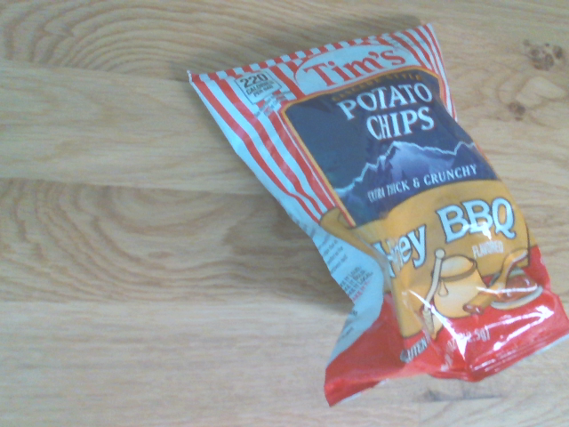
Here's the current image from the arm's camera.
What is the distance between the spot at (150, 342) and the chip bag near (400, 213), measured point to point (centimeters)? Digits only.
11.8

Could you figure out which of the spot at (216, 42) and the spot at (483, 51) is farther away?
spot at (483, 51)

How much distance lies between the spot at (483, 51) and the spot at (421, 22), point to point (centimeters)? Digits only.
4.0

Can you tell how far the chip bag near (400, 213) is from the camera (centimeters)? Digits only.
21.5

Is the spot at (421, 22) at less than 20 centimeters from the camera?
No

